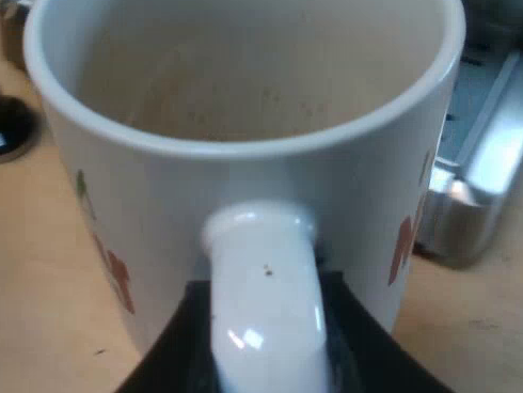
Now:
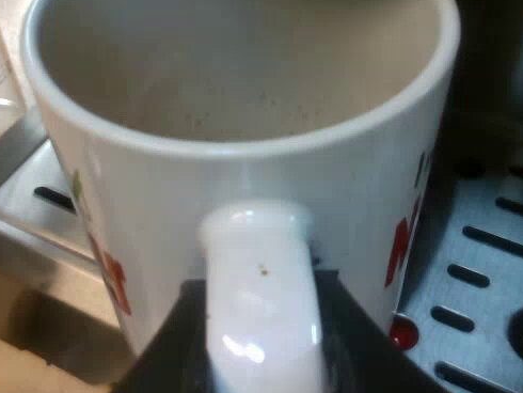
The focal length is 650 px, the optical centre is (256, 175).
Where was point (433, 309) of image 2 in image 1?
hidden
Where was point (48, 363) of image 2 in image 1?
hidden
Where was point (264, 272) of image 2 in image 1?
moved
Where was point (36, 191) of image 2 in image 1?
hidden
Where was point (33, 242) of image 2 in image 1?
hidden
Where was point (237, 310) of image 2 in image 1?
moved
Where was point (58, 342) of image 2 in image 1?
hidden
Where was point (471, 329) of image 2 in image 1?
hidden
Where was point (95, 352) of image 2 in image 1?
hidden
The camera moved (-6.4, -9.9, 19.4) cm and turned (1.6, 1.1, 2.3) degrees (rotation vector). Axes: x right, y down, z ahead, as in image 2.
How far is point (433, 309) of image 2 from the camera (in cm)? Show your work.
In image 1: hidden, so can't triangulate
Estimated depth ≈ 18.9 cm
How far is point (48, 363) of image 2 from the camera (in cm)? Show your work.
In image 1: hidden, so can't triangulate
Estimated depth ≈ 24.0 cm
